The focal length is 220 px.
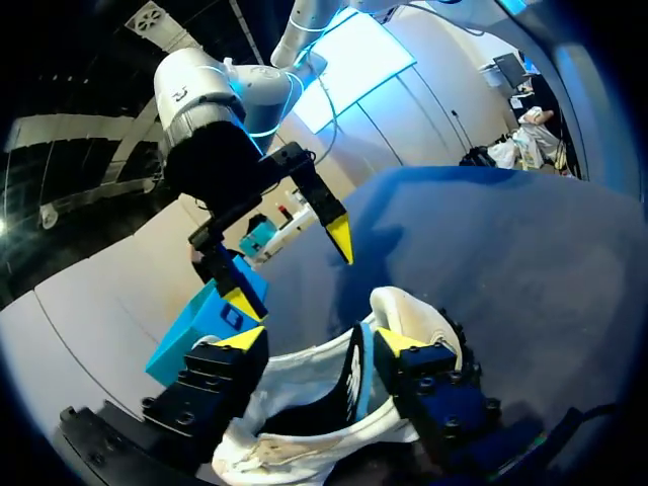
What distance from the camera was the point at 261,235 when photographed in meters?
1.787

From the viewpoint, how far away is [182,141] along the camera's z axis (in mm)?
98

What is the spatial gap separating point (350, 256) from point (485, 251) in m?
0.190

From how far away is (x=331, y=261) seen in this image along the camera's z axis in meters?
0.506

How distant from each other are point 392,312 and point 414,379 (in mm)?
44

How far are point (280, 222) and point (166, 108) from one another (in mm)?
2174

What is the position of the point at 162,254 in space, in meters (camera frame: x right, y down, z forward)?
(-1.788, 0.073, 1.914)

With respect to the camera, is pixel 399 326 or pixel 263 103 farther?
pixel 263 103

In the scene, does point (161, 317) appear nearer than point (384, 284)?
No

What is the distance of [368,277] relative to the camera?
1.160 feet

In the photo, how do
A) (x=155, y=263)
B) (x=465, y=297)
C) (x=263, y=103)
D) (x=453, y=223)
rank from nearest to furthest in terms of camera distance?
(x=465, y=297) < (x=263, y=103) < (x=453, y=223) < (x=155, y=263)

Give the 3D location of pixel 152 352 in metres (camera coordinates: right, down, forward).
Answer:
(-1.486, 0.917, 1.259)

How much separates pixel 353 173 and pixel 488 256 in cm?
197.5

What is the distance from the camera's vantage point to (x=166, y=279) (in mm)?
1839

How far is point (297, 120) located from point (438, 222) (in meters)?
1.930

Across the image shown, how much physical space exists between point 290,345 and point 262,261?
1.678 metres

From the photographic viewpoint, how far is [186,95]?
0.458ft

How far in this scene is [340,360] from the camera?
153mm

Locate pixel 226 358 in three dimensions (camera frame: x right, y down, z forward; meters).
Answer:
(-0.038, 0.044, 0.070)

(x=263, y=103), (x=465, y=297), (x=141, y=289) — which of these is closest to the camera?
(x=465, y=297)

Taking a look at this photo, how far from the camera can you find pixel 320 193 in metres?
0.166

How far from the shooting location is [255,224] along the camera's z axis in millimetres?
1847
